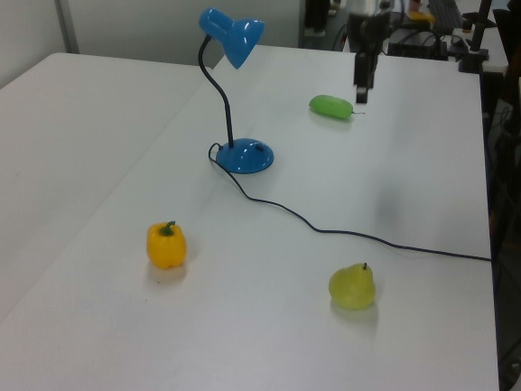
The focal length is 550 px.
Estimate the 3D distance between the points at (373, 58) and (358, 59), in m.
0.052
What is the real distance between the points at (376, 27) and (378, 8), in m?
0.035
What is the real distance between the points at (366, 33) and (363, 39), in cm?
1.1
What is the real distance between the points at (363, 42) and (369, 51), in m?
0.019
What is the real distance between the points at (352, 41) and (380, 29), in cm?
5.5
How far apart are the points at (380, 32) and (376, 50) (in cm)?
5.8
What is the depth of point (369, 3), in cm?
97.6
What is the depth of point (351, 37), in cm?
103.5
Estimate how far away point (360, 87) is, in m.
1.035
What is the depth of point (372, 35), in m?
1.011
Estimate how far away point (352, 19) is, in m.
1.017
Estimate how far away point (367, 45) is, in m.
1.022
